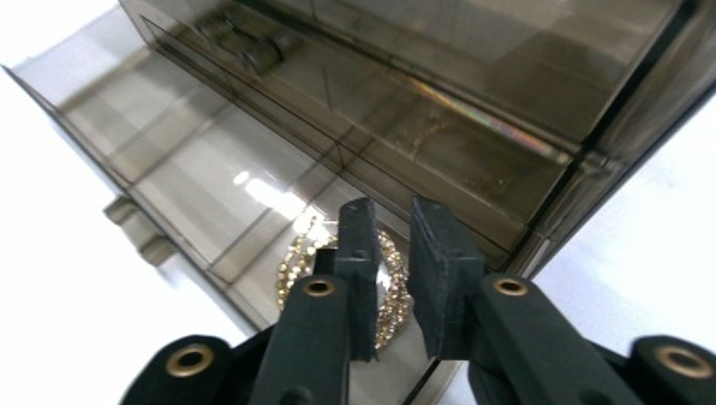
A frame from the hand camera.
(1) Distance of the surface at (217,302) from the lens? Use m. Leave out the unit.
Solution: 0.135
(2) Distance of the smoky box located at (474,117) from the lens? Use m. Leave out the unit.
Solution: 0.083
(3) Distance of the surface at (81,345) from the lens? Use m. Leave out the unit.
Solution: 0.131
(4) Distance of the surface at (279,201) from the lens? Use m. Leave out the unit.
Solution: 0.152
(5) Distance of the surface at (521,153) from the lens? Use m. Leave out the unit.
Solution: 0.082
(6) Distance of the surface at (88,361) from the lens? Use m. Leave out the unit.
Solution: 0.128
